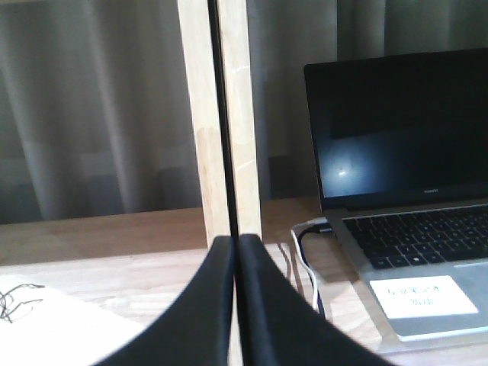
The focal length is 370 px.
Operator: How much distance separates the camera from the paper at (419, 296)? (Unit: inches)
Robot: 13.7 inches from the camera.
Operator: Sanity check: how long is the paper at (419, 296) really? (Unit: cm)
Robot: It comes to about 7.8 centimeters.
